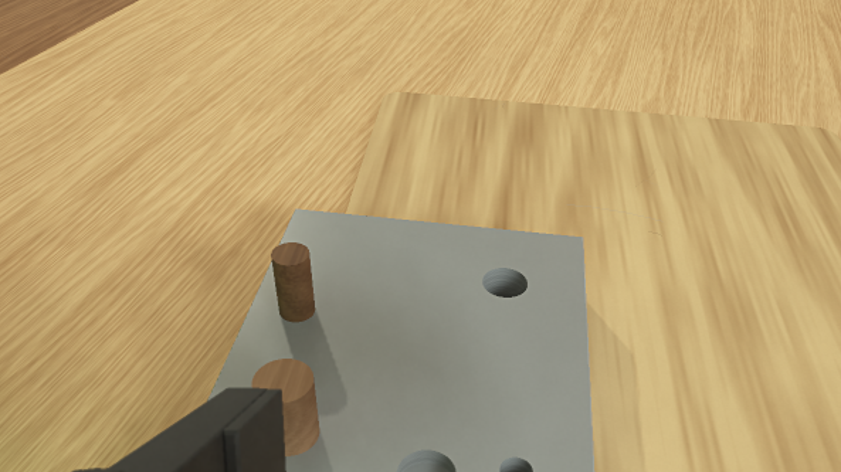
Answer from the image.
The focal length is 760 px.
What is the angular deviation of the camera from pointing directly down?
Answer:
Approx. 53°
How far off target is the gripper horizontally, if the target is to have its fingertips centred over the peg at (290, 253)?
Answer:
Approx. 126 mm
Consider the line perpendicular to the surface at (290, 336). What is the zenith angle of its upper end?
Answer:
Approx. 0°
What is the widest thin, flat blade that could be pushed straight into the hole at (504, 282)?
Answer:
Approx. 16 mm
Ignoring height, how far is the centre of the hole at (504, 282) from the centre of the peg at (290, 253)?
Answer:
Approx. 70 mm
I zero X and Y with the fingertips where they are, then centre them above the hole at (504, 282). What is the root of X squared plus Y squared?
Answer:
Approx. 124 mm
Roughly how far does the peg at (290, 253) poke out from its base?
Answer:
Approx. 23 mm
